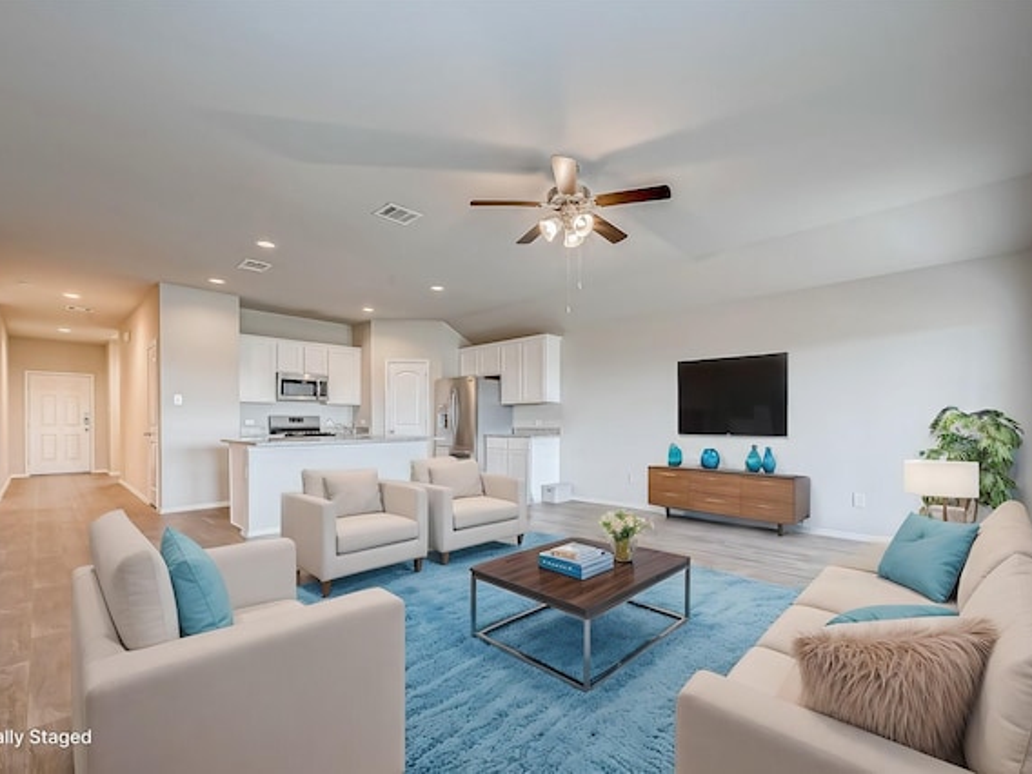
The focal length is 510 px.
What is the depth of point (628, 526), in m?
2.820
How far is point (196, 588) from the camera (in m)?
1.539
